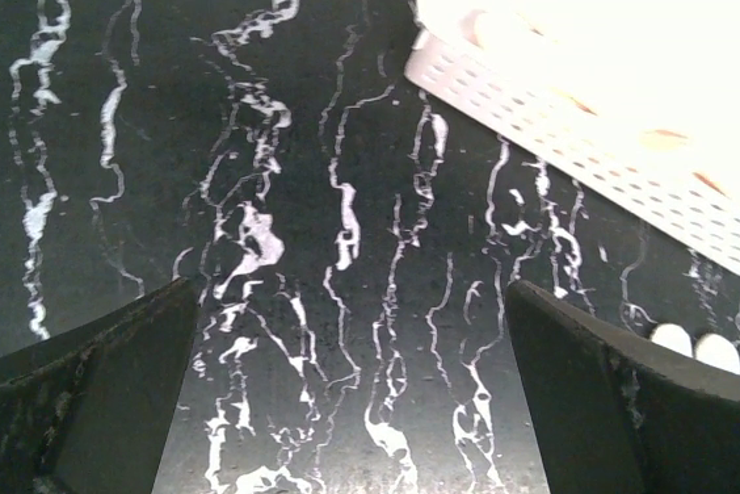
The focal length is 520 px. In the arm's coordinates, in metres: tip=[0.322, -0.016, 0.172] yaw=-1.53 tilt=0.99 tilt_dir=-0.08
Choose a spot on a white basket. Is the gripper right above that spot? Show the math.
White basket: at (446, 66)
Spot straight below the gripper: (307, 287)
Gap right in the image ≈ 0.068 m
Gap up in the image ≈ 0.117 m
Image right, in the arm's axes = (cos(yaw), sin(yaw)) = (cos(-1.53), sin(-1.53)) = (0.041, -0.999)
Image up, in the arm's axes = (-sin(yaw), cos(yaw)) = (0.999, 0.041)
Move = gap right * image right + gap up * image up = 0.068 * (0.041, -0.999) + 0.117 * (0.999, 0.041) = (0.120, -0.063) m
New position = tip + move = (0.322, -0.016) + (0.120, -0.063) = (0.442, -0.079) m
Length of the move = sqrt(0.120^2 + (-0.063)^2) = 0.136 m
Lined up (within 0.02 m)? 0.136 >= 0.02, so no
